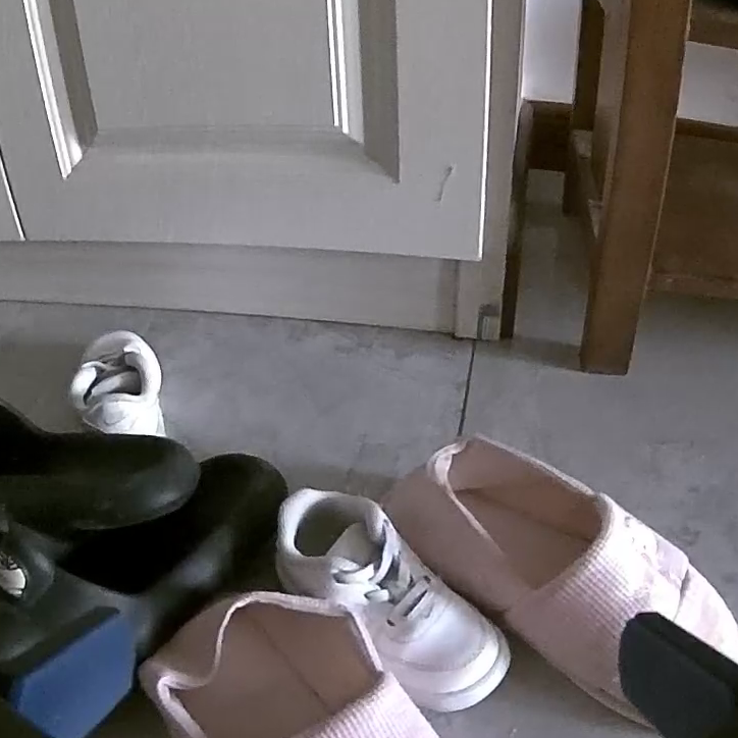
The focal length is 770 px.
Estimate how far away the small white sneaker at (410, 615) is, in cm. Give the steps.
Physical size ≈ 15.0 cm
Edges: (285, 503), (494, 690)
Size in the image = √((494 − 285)² + (690 − 503)²) = 280 px
Depth = focal length × physical size ÷ size in the image = 770 × 15.0 ÷ 280 = 41.2 cm
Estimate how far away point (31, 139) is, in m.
0.542
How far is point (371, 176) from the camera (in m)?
0.517
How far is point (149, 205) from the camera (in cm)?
56.9
